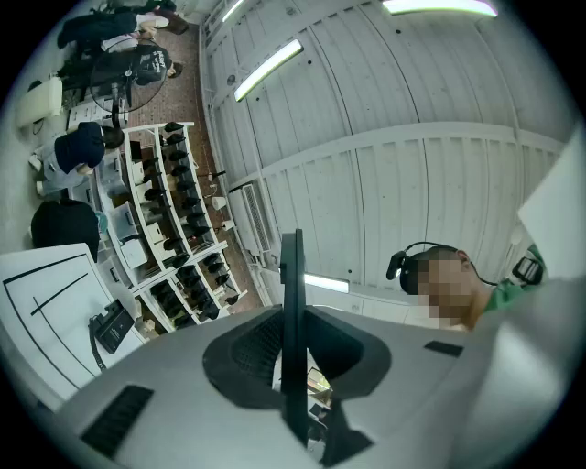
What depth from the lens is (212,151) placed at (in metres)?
2.526

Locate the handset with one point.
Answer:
(114, 327)

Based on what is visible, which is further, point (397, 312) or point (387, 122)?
point (397, 312)

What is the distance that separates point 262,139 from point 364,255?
255.9 cm

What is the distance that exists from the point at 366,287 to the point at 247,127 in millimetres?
3382

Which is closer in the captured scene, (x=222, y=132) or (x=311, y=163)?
(x=311, y=163)

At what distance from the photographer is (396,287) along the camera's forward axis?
1682mm

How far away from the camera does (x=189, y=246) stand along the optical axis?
2.275 meters

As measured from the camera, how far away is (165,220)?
1885 millimetres

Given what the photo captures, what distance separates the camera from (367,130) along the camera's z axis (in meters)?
1.239

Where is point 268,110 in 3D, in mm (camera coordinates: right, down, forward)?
(-405, -2116, 1810)

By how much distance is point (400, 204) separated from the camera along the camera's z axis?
135.3 centimetres

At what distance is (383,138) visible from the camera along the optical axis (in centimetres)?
112.6

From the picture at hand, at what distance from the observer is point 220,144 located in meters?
2.685

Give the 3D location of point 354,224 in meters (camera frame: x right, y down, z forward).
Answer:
(0.842, -0.165, 1.788)

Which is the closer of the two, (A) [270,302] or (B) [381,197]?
(B) [381,197]

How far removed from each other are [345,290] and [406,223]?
118.0cm

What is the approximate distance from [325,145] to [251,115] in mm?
1777
